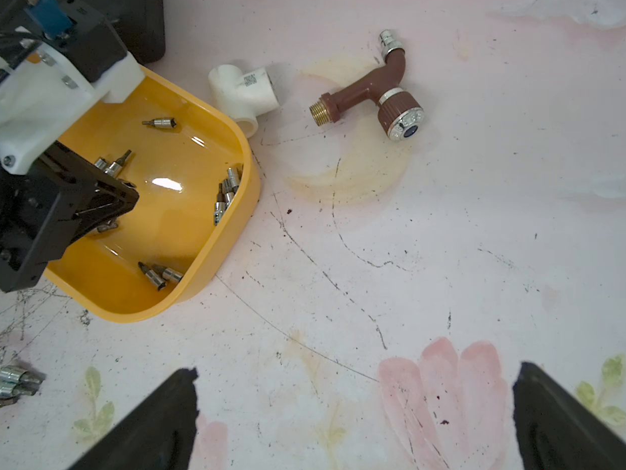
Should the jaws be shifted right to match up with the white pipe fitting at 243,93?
No
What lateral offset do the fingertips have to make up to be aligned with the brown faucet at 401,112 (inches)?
I'd say 1.6 in to the right.
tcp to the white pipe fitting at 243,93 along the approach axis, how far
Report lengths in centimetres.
Looks like 25.1 cm.
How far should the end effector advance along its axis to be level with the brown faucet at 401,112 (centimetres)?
23.1 cm or so.
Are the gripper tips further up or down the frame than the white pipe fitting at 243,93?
The gripper tips are further down in the frame.
